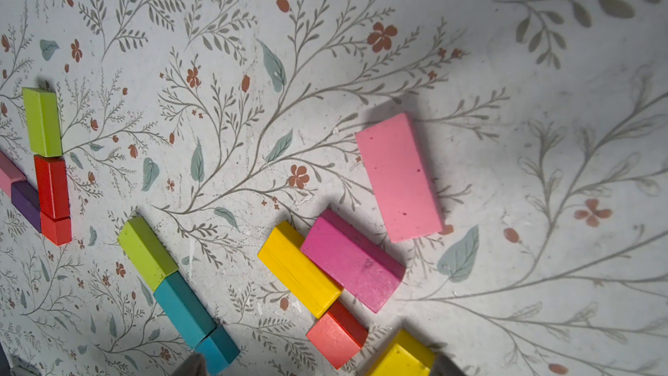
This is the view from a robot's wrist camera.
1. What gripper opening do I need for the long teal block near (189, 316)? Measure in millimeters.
Approximately 32 mm
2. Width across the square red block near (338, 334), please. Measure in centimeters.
Approximately 3.3 cm
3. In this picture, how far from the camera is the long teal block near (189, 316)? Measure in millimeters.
Approximately 257 mm
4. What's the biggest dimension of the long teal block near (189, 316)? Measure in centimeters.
Approximately 5.9 cm
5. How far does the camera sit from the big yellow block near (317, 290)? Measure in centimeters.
Approximately 19.3 cm
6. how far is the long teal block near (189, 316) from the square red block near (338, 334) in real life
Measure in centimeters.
Approximately 14.1 cm
